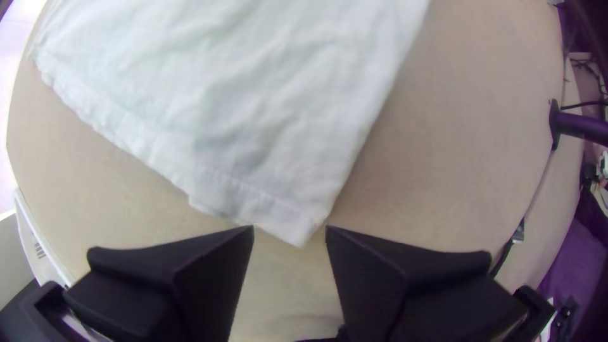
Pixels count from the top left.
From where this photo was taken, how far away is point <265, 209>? 12.8 cm
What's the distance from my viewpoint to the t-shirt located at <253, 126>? 11.9 cm
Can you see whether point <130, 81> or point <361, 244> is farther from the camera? point <130, 81>
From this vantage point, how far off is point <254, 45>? 10.7 cm
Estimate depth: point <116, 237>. 14.6 cm
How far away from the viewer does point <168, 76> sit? 11.1 cm
